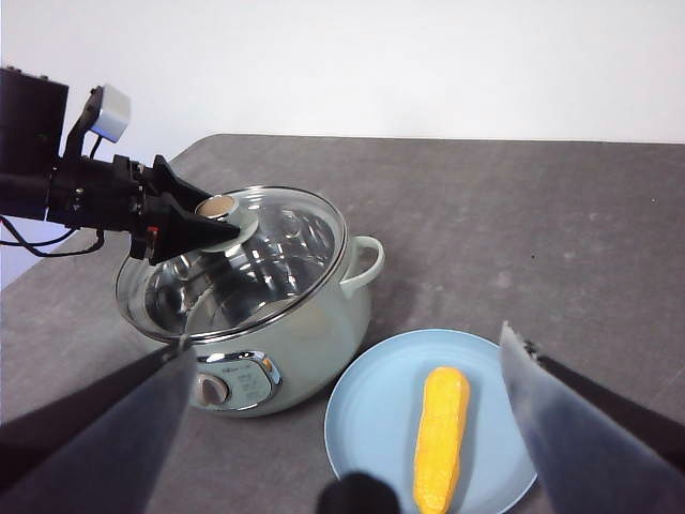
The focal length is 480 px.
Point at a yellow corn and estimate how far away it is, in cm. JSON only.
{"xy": [445, 388], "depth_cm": 43.3}
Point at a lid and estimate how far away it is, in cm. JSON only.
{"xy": [222, 289], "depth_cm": 57.0}
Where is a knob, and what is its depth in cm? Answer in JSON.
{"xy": [212, 391], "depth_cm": 42.3}
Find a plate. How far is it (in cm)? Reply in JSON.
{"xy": [377, 398], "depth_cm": 48.1}
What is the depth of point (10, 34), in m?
1.117
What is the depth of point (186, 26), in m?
0.929
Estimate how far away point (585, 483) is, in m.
0.090
